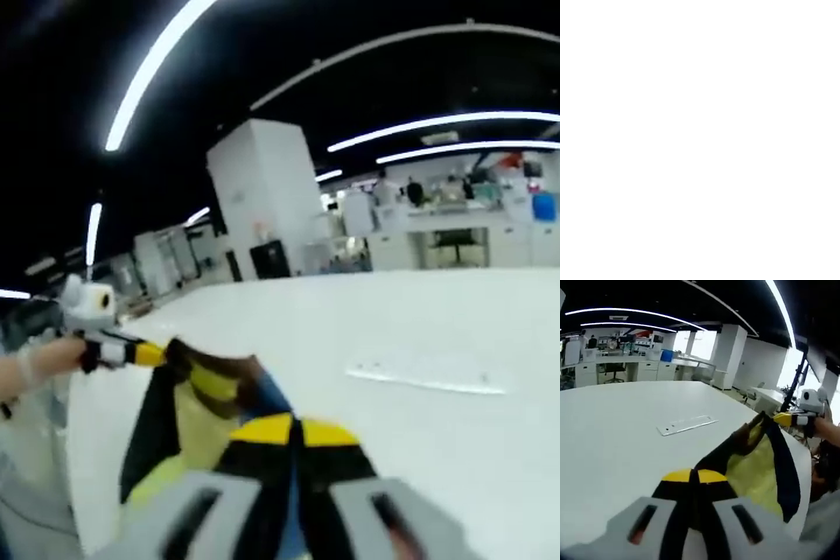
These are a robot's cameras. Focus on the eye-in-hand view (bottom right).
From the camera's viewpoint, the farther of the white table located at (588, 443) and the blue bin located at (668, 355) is the blue bin.
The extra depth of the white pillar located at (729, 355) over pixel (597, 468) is 3.69 metres.
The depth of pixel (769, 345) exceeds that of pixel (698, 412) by 3.13 metres.
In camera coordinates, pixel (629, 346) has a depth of 4.19 metres.
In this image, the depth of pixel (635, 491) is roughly 0.21 metres.
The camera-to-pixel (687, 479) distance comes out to 0.09 metres.
